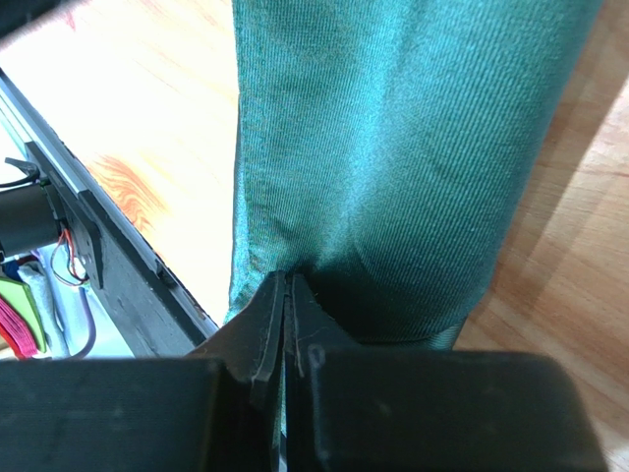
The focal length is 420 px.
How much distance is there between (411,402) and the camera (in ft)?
0.11

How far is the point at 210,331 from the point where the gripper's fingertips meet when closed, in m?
0.14

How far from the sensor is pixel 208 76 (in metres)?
0.16

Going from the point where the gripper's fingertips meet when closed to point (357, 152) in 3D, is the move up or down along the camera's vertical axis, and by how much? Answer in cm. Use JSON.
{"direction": "up", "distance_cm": 4.0}

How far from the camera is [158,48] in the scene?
18.1 centimetres

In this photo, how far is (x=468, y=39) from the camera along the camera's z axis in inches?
3.27

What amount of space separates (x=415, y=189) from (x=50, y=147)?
1.405 ft

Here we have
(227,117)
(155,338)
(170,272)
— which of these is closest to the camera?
(227,117)

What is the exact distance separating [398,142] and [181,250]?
16.7 cm

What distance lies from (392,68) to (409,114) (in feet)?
0.04

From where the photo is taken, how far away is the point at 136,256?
31.9 centimetres

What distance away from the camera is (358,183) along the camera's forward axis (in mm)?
121

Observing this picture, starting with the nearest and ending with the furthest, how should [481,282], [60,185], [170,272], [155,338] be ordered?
[481,282], [170,272], [155,338], [60,185]

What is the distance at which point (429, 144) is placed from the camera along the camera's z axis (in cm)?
9.7

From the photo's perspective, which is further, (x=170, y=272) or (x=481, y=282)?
(x=170, y=272)

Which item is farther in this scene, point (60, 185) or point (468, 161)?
point (60, 185)

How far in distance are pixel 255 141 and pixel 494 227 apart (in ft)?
0.26

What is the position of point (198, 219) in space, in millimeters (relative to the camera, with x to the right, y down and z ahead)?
(-58, -8, 208)

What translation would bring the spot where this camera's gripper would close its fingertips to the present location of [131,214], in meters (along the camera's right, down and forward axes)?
(-0.114, -0.031, 0.132)

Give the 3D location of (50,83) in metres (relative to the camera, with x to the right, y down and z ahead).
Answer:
(-0.216, -0.125, 0.329)

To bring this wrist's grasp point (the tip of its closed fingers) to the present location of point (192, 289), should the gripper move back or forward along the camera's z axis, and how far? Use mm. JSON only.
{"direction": "forward", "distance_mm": 92}

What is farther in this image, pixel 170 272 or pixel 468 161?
pixel 170 272

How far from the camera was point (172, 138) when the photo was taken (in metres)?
0.20

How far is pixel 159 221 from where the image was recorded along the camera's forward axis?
0.25 m

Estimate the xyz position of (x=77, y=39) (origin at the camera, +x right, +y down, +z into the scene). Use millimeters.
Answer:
(-148, -122, 251)
